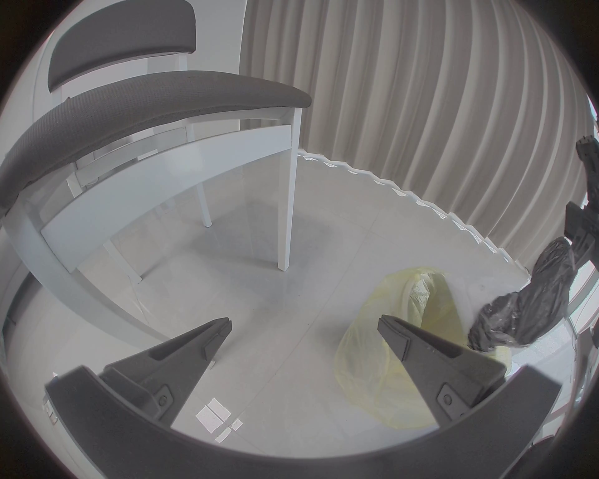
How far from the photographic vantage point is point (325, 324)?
392 mm

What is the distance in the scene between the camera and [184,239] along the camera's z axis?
543mm

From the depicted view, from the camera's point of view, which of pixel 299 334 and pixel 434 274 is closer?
pixel 434 274

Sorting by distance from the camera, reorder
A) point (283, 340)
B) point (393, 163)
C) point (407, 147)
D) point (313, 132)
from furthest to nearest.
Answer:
1. point (313, 132)
2. point (393, 163)
3. point (407, 147)
4. point (283, 340)

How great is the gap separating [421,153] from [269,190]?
1.072 metres

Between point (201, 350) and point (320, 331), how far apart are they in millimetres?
375

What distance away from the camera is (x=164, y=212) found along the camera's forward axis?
0.646m

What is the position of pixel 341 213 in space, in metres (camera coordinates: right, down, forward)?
(0.198, -0.134, 0.772)

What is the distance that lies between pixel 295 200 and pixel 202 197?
445mm

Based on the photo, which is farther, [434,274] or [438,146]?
[438,146]

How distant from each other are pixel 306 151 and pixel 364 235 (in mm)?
1112

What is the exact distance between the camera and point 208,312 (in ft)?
1.225

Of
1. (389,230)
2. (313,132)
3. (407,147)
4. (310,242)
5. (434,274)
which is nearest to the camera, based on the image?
(434,274)

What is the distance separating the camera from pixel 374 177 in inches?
47.46

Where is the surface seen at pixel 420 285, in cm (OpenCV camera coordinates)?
(18.7, 7.0, 21.3)

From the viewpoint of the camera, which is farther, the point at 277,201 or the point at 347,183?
the point at 347,183

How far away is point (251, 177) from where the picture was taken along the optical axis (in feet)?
3.181

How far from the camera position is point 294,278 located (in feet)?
1.590

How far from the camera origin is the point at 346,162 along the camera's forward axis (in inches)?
51.09

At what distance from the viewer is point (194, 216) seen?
64.7 cm

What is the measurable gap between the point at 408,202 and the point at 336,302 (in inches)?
37.94

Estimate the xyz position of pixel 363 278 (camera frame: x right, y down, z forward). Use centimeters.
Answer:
(20.8, 12.4, 51.0)

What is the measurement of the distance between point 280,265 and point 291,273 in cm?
4.3
